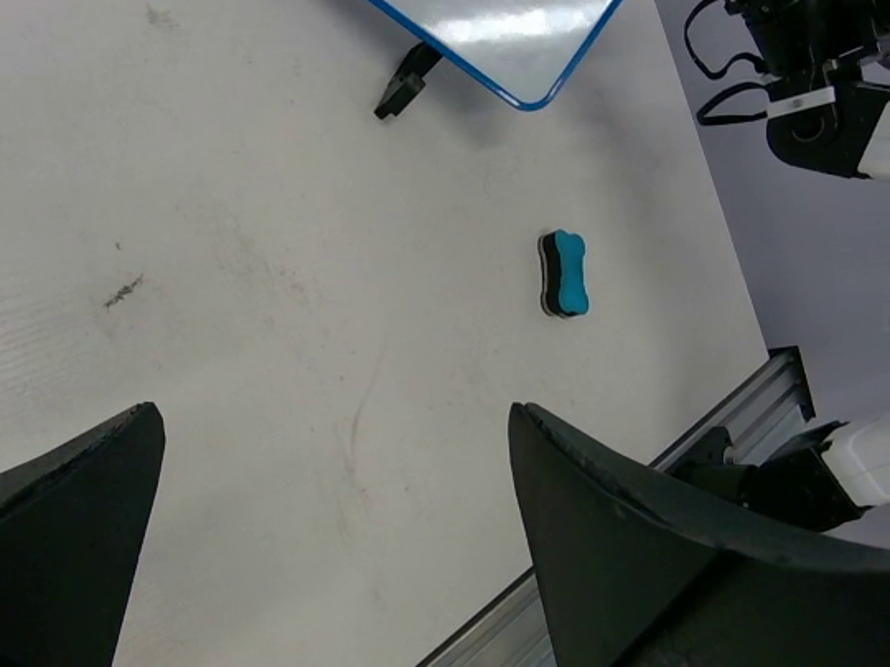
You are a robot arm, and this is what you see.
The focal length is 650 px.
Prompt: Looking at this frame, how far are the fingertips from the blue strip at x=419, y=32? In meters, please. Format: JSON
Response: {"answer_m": 0.372}

